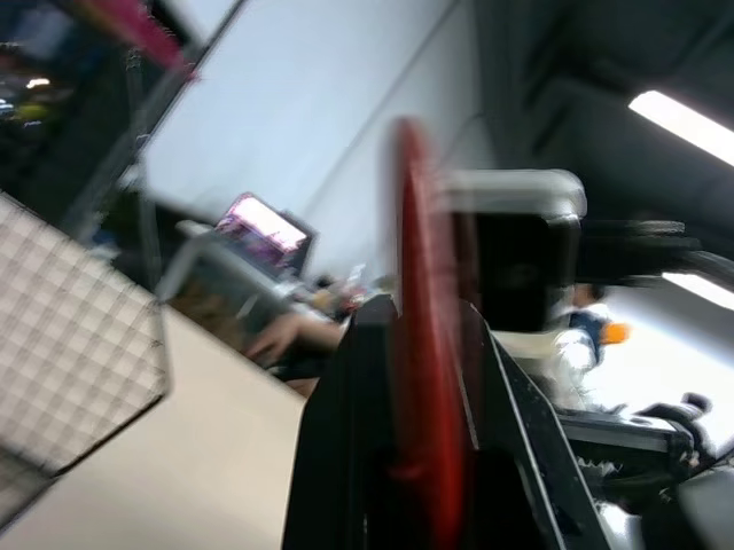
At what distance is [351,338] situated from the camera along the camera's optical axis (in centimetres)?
7.7

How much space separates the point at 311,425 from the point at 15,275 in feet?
1.488

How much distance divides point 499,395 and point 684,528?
26.5cm

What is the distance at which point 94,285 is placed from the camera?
1.575ft

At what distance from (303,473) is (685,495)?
278mm

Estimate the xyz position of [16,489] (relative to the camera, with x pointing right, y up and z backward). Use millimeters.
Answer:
(-172, -104, -218)

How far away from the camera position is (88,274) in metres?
0.500

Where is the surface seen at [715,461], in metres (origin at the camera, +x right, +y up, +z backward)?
(0.196, -0.106, -0.255)

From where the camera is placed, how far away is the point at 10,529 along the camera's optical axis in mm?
198

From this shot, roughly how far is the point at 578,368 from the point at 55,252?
541 mm

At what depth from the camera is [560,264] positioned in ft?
0.419

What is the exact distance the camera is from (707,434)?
26.2cm

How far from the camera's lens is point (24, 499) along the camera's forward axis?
21.6 centimetres

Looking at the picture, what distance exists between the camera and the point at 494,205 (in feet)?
0.419

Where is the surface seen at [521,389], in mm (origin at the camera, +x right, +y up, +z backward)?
(24, -18, -73)

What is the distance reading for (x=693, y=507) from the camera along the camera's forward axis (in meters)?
0.247

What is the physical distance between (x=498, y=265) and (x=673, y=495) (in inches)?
8.38
